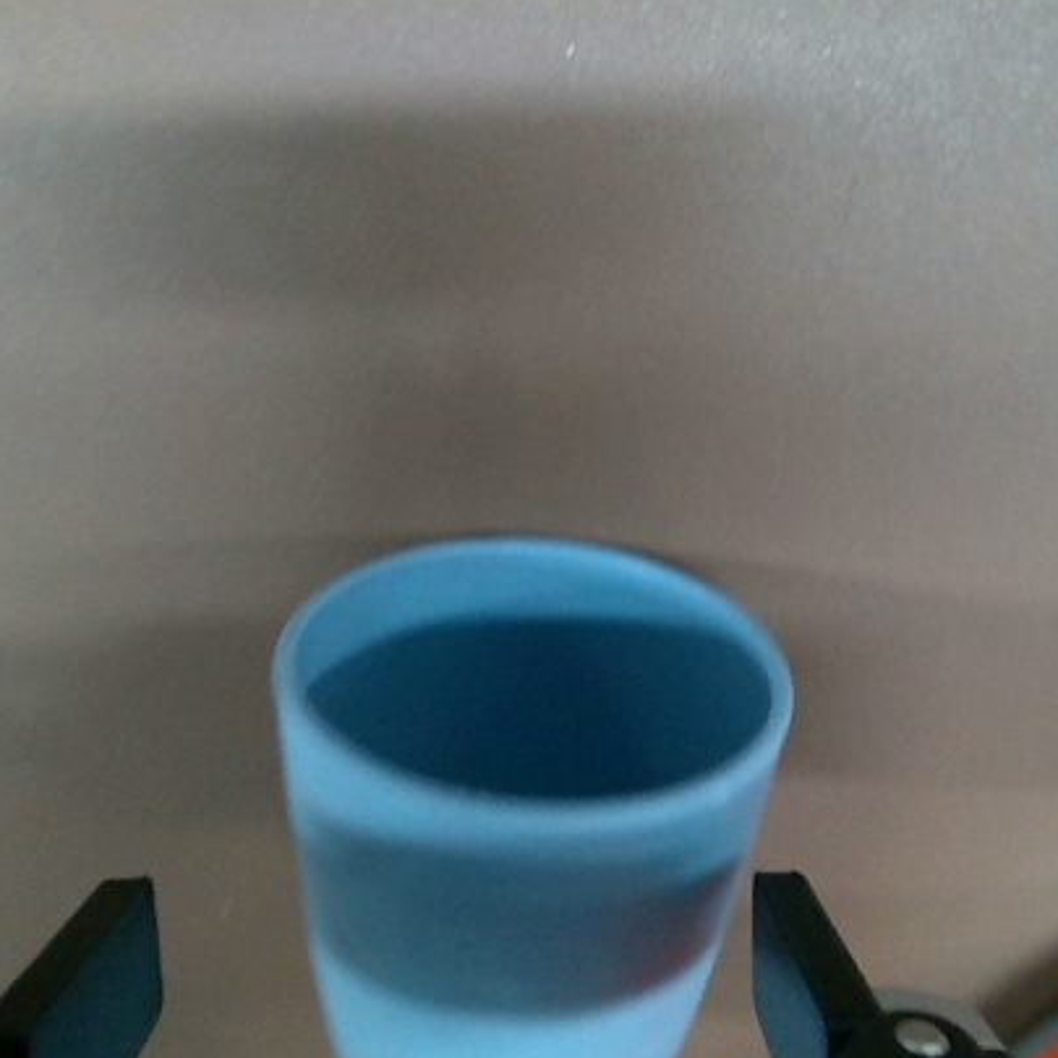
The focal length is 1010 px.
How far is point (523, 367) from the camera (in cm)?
17.2
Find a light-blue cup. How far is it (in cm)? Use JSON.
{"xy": [531, 727], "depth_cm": 19.2}
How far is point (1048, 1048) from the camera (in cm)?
19.3
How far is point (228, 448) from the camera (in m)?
0.181
